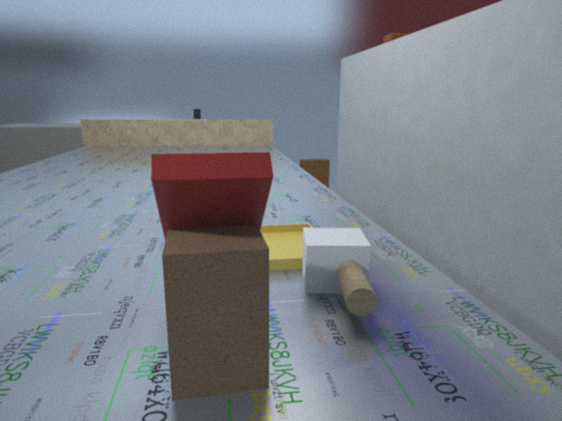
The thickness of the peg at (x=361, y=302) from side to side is 0.026 m.
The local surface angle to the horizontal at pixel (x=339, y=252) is 90°.
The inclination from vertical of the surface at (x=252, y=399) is 90°.
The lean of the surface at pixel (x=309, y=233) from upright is 90°.
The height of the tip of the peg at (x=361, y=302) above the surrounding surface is 0.066 m.
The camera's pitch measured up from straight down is 76°.
